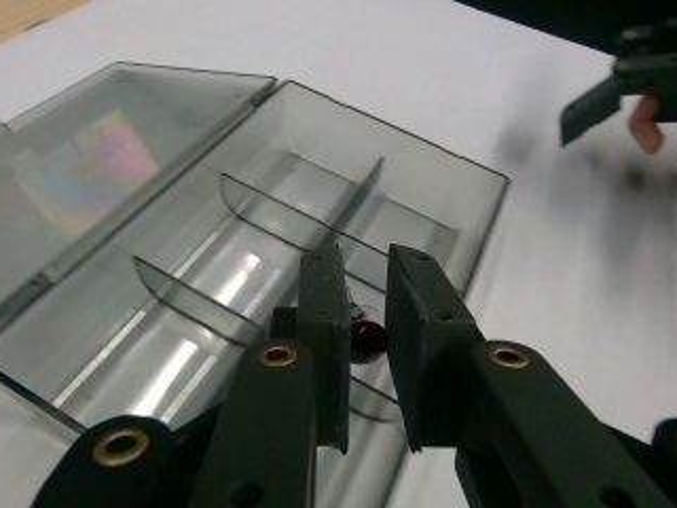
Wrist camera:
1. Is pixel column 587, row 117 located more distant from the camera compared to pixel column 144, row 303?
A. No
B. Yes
B
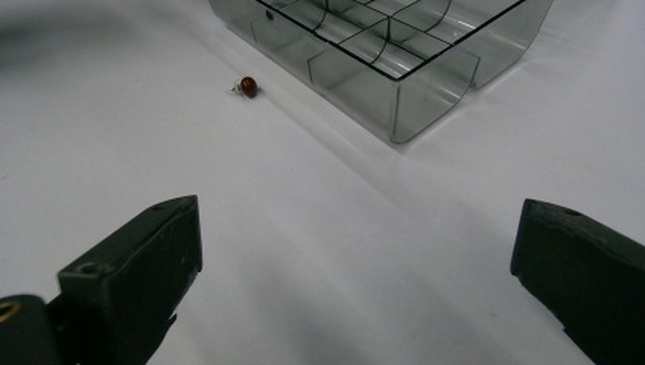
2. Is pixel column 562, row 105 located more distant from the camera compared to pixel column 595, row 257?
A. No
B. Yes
B
